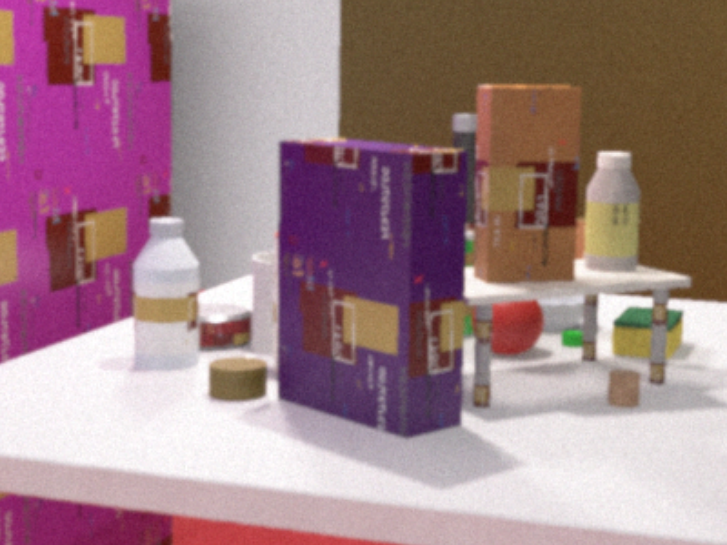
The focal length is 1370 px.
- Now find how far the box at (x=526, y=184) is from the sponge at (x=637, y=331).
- 25 centimetres
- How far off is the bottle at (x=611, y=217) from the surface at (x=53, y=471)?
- 55 centimetres
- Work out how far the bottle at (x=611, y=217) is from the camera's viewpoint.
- 126 centimetres
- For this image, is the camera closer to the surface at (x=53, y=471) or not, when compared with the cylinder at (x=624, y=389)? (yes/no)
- Yes
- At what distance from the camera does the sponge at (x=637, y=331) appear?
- 136 centimetres
